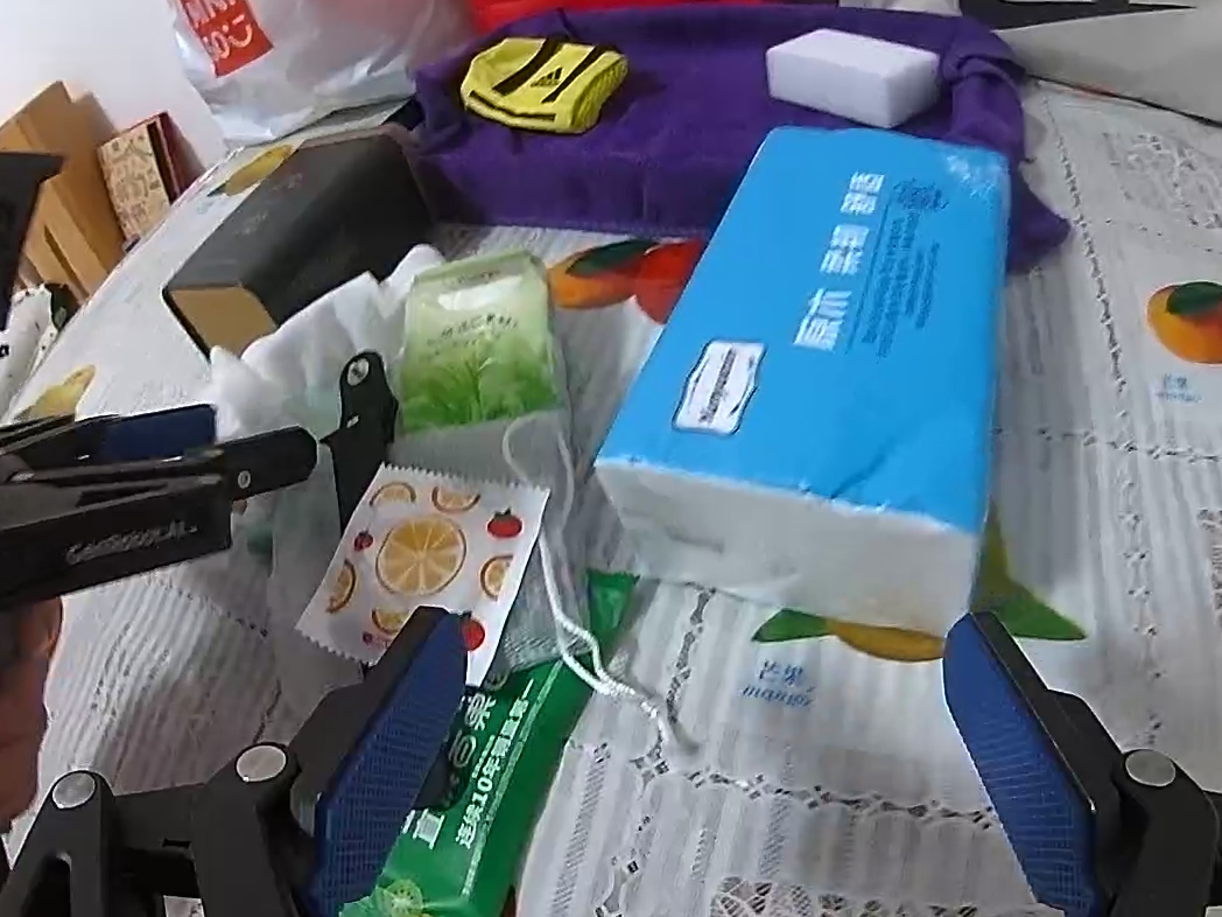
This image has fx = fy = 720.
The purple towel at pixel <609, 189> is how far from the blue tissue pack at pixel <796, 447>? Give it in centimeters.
Somewhere around 18.9 centimeters.

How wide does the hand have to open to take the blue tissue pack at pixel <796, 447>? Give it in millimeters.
I'd put it at 83 millimeters.

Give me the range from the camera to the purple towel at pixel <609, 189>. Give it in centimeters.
About 29.6 centimeters.

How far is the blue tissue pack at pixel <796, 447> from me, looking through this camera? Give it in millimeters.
Looks like 152 millimeters.

